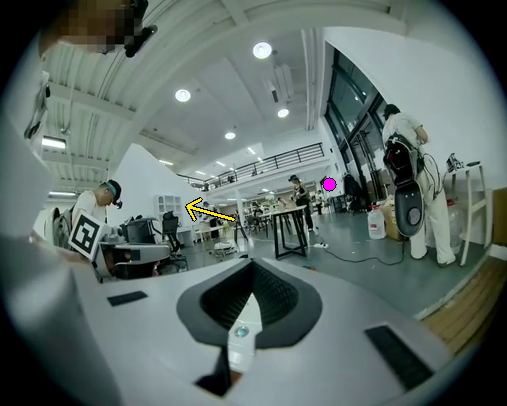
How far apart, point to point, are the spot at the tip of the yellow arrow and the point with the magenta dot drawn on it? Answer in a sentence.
The estimated distance from the point with the magenta dot drawn on it to the spot at the tip of the yellow arrow is 661 centimeters.

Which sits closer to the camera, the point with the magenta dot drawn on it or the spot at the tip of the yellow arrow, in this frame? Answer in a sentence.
Comparing the point with the magenta dot drawn on it and the spot at the tip of the yellow arrow, the smaller distance from the camera belongs to the spot at the tip of the yellow arrow.

